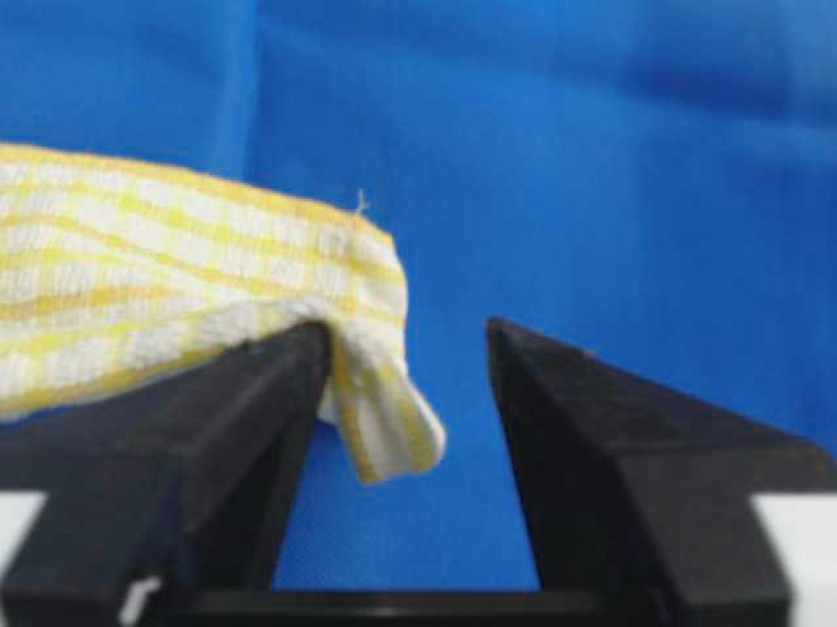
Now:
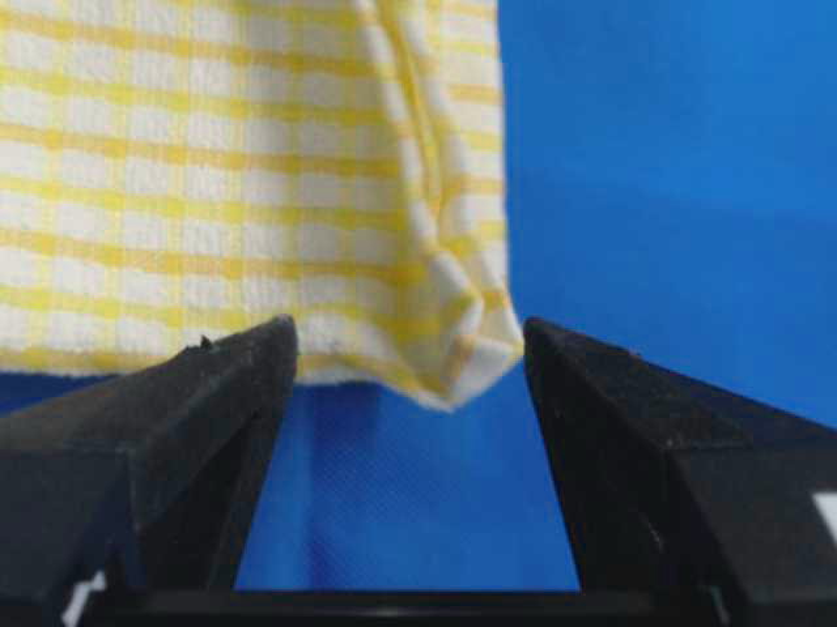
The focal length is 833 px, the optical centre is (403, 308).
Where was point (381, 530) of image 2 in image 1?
out of view
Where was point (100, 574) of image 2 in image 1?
on the gripper
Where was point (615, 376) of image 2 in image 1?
on the gripper
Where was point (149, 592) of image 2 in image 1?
on the gripper
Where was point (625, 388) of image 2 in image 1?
on the gripper
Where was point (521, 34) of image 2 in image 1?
[426, 314]
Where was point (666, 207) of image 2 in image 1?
hidden
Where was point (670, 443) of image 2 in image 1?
on the gripper
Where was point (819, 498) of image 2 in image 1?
on the gripper
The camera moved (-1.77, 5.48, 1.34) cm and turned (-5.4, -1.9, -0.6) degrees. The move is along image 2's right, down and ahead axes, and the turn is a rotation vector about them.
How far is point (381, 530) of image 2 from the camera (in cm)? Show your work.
Match in image 1: out of view, so can't triangulate
Depth ~ 19.2 cm
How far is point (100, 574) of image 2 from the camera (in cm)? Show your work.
Match in image 1: it moves with the camera, so can't triangulate
Depth ~ 8.4 cm
